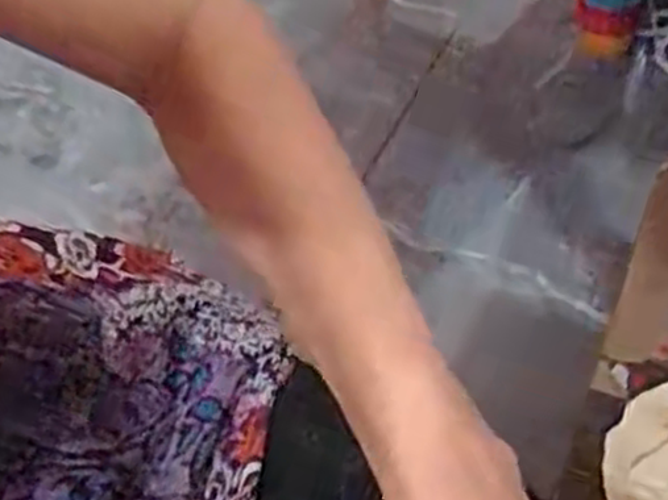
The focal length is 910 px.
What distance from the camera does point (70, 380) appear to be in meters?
0.446

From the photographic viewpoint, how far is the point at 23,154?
1.080 m

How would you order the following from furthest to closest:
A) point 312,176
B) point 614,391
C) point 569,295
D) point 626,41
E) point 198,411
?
1. point 626,41
2. point 569,295
3. point 198,411
4. point 614,391
5. point 312,176

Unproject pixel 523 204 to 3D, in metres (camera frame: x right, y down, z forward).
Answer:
(0.214, -0.052, 1.018)

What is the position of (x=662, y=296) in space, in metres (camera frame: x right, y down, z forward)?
(0.146, 0.021, 0.393)

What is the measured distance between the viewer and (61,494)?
422 mm

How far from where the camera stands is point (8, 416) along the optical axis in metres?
0.419

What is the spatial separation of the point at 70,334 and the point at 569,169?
698 millimetres

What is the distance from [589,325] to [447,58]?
1.318ft

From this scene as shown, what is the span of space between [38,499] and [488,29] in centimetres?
85.9

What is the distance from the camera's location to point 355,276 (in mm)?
313

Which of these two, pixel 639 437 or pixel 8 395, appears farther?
pixel 8 395

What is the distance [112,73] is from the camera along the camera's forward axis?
1.219ft

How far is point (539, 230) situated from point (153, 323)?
0.591 metres

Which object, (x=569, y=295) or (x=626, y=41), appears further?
(x=626, y=41)

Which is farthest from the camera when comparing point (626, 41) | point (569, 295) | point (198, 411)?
point (626, 41)

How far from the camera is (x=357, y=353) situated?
0.992 ft

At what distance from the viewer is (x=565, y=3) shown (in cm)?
106.3

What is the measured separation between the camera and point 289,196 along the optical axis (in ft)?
1.064

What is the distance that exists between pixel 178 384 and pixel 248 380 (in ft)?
0.119

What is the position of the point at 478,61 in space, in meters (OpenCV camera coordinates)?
(0.180, -0.234, 1.131)

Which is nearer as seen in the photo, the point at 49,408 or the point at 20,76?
the point at 49,408

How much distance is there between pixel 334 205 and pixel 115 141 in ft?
2.703
